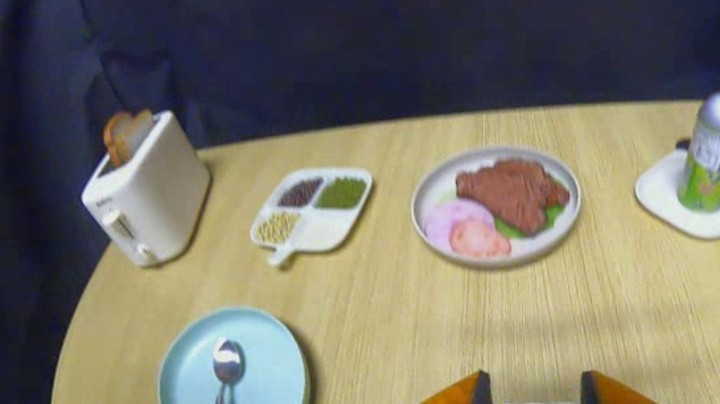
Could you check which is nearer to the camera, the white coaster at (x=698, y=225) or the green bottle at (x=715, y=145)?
The green bottle
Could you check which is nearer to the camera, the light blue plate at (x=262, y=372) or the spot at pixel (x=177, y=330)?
The light blue plate at (x=262, y=372)
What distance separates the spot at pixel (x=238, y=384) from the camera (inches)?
17.2 in
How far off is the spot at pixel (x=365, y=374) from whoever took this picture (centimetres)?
40.9 cm
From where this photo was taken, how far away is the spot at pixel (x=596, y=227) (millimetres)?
449 mm
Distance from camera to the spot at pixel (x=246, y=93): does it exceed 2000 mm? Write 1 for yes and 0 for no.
0
